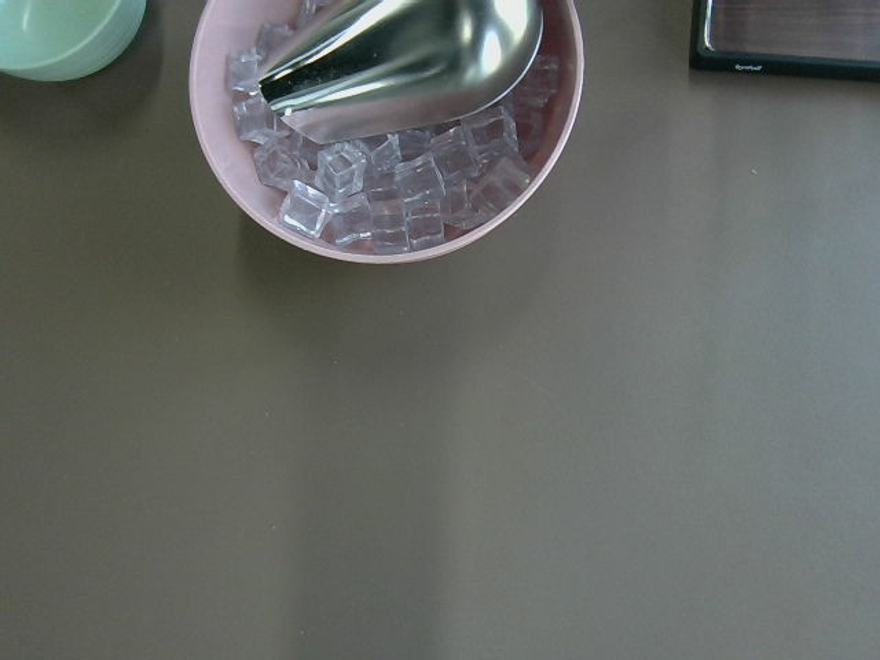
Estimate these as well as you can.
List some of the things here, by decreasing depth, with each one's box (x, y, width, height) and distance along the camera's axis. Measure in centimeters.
light green cup: [0, 0, 146, 81]; 43.0 cm
black tray: [690, 0, 190, 80]; 38.8 cm
clear ice cube: [256, 22, 38, 40]; 36.3 cm
clear ice cube: [329, 192, 44, 54]; 35.8 cm
clear ice cube: [371, 199, 39, 55]; 35.8 cm
clear ice cube: [253, 135, 58, 55]; 35.7 cm
clear ice cube: [232, 95, 54, 49]; 35.6 cm
clear ice cube: [227, 48, 33, 47]; 35.6 cm
clear ice cube: [316, 143, 51, 56]; 35.6 cm
clear ice cube: [353, 133, 49, 40]; 35.2 cm
clear ice cube: [404, 198, 40, 52]; 35.2 cm
clear ice cube: [397, 129, 35, 32]; 35.1 cm
clear ice cube: [395, 153, 49, 46]; 35.1 cm
clear ice cube: [279, 180, 51, 59]; 35.0 cm
clear ice cube: [429, 126, 49, 60]; 34.8 cm
clear ice cube: [462, 104, 56, 62]; 34.7 cm
clear ice cube: [514, 55, 46, 52]; 34.5 cm
pink bowl: [190, 0, 394, 264]; 34.3 cm
clear ice cube: [469, 157, 62, 56]; 33.6 cm
metal scoop: [260, 0, 283, 143]; 32.9 cm

